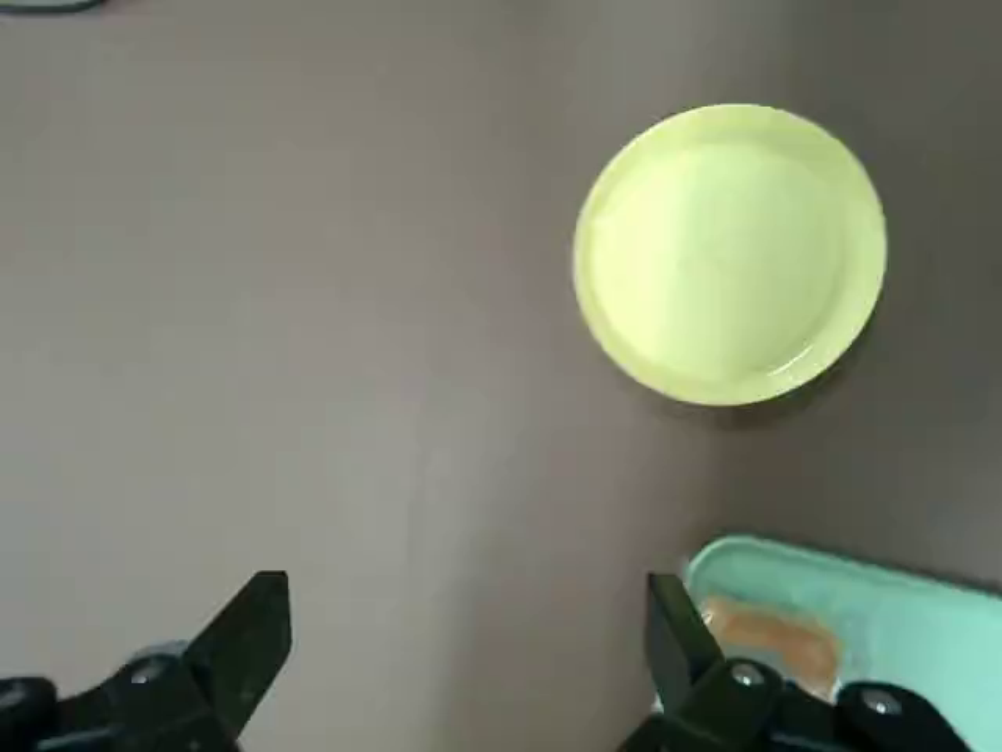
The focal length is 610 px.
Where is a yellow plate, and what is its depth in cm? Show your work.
Location: (731, 238)
Opposite edges: (575, 255), (885, 255)
Span in pixels = 885 − 575 = 310 px
Actual span ≈ 18.7 cm
Depth = focal length × actual span / span in pixels = 610 × 18.7 / 310 = 36.8 cm
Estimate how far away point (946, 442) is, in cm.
37.7
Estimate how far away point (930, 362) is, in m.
0.376
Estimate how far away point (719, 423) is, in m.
0.401
